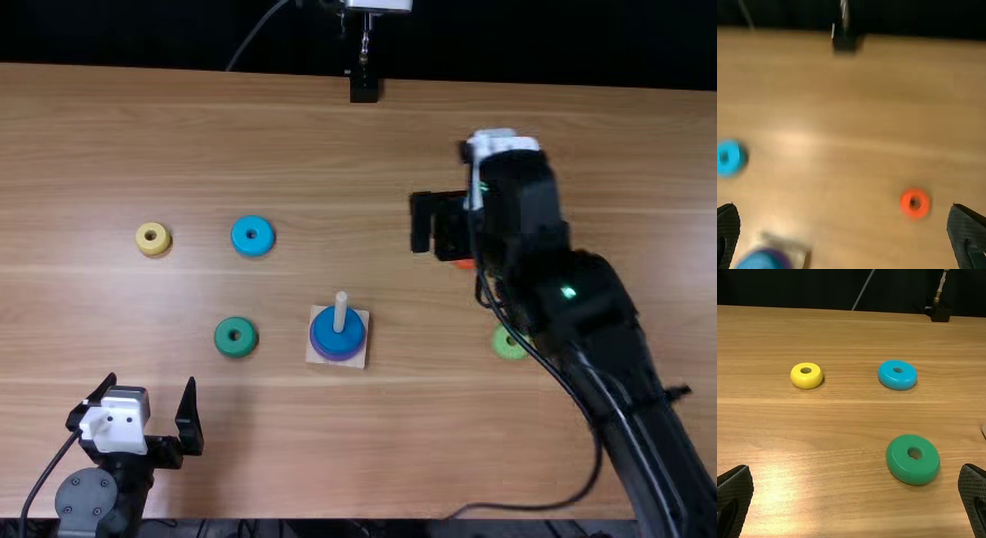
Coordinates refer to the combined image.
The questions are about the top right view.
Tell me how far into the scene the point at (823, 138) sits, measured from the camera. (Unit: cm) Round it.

Looks like 38 centimeters.

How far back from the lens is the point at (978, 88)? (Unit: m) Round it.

It's roughly 0.40 meters from the lens.

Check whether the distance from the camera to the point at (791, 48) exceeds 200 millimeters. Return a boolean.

True

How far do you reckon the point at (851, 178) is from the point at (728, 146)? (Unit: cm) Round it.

About 22 centimeters, straight-line.

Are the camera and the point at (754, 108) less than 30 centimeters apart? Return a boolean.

False

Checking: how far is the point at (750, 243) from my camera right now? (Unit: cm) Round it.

Approximately 33 centimeters.

